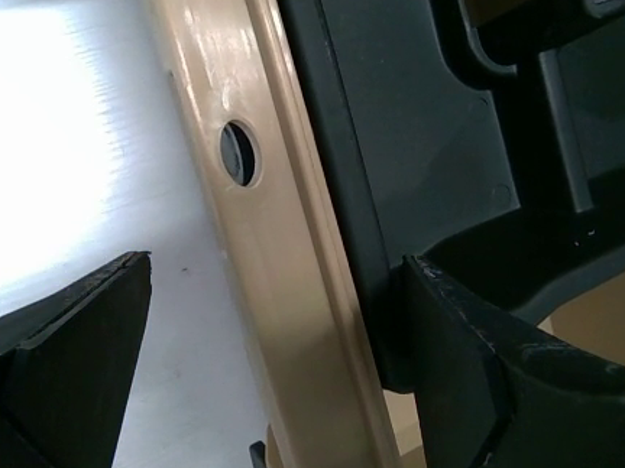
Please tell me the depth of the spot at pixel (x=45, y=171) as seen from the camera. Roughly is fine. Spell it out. twenty-six centimetres
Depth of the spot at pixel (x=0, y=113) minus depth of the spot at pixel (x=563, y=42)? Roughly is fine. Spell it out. nine centimetres
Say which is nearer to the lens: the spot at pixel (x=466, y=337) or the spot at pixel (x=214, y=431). the spot at pixel (x=466, y=337)
